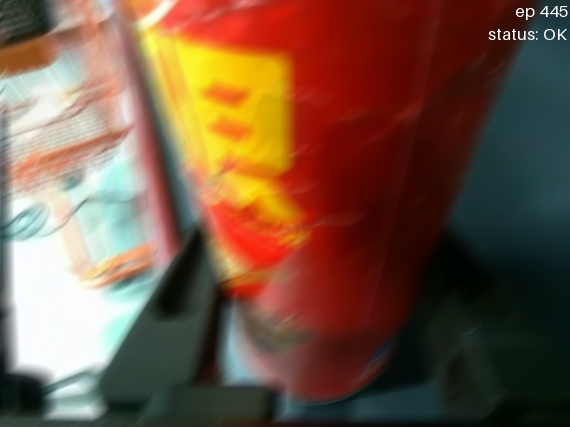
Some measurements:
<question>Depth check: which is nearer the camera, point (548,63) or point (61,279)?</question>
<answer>Point (548,63), I think.</answer>
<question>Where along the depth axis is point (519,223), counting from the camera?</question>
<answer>Close to 210 mm.</answer>
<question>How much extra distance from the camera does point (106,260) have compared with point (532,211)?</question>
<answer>Something like 992 mm.</answer>
